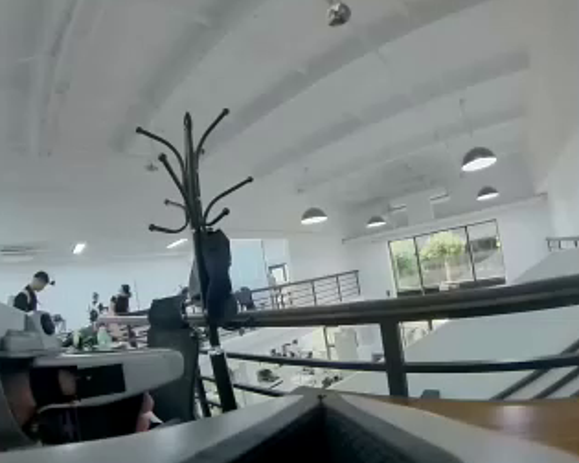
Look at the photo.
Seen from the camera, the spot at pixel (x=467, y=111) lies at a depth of 4.05 m.
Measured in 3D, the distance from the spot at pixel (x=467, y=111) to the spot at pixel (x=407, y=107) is 1.15 m.
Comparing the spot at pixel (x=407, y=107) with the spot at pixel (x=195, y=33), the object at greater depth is the spot at pixel (x=407, y=107).
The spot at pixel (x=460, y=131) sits 4.50 m from the camera.
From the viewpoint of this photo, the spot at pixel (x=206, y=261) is 0.78 m away.
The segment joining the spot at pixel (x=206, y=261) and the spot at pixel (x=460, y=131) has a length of 5.39 m.
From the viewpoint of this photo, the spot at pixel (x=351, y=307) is 0.93 m away.
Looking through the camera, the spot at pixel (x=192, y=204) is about 0.85 m away.
